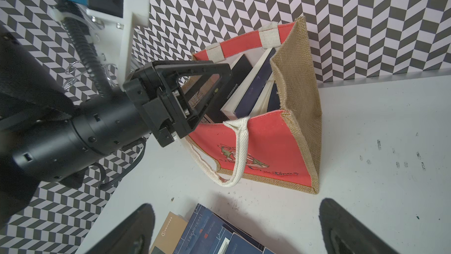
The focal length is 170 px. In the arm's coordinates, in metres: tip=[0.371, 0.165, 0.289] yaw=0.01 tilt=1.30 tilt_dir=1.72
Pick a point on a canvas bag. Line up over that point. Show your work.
Canvas bag: at (265, 148)
Going straight down, the gripper lands: below the picture
Gap right in the picture ≈ 0.014 m
Gap up in the picture ≈ 0.111 m
Picture right, in the arm's axes = (cos(yaw), sin(yaw)) = (cos(0.01), sin(0.01)) = (1.000, 0.010)
Picture up, in the arm's axes = (-sin(yaw), cos(yaw)) = (-0.010, 1.000)
Move = gap right * picture right + gap up * picture up = 0.014 * (1.000, 0.010) + 0.111 * (-0.010, 1.000) = (0.013, 0.111) m
New position = tip + move = (0.371, 0.165) + (0.013, 0.111) = (0.384, 0.276) m
Distance to move = sqrt(0.013^2 + 0.111^2) = 0.112 m
Already lined up (within 0.02 m)? 0.112 >= 0.02, so no
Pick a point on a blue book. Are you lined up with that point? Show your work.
Blue book: at (241, 249)
Going straight down, the gripper lands: below the picture
Gap right in the picture ≈ -0.074 m
Gap up in the picture ≈ 0.019 m
Picture right, in the arm's axes = (cos(yaw), sin(yaw)) = (cos(0.01), sin(0.01)) = (1.000, 0.010)
Picture up, in the arm's axes = (-sin(yaw), cos(yaw)) = (-0.010, 1.000)
Move = gap right * picture right + gap up * picture up = -0.074 * (1.000, 0.010) + 0.019 * (-0.010, 1.000) = (-0.074, 0.018) m
New position = tip + move = (0.371, 0.165) + (-0.074, 0.018) = (0.297, 0.183) m
Distance to move = sqrt((-0.074)^2 + 0.018^2) = 0.076 m
Lined up (within 0.02 m)? 0.076 >= 0.02, so no
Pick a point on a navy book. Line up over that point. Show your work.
Navy book: at (246, 105)
Going straight down, the gripper lands: below the picture
Gap right in the picture ≈ 0.003 m
Gap up in the picture ≈ 0.167 m
Picture right, in the arm's axes = (cos(yaw), sin(yaw)) = (cos(0.01), sin(0.01)) = (1.000, 0.010)
Picture up, in the arm's axes = (-sin(yaw), cos(yaw)) = (-0.010, 1.000)
Move = gap right * picture right + gap up * picture up = 0.003 * (1.000, 0.010) + 0.167 * (-0.010, 1.000) = (0.001, 0.167) m
New position = tip + move = (0.371, 0.165) + (0.001, 0.167) = (0.372, 0.332) m
Distance to move = sqrt(0.001^2 + 0.167^2) = 0.167 m
Already lined up (within 0.02 m)? 0.167 >= 0.02, so no
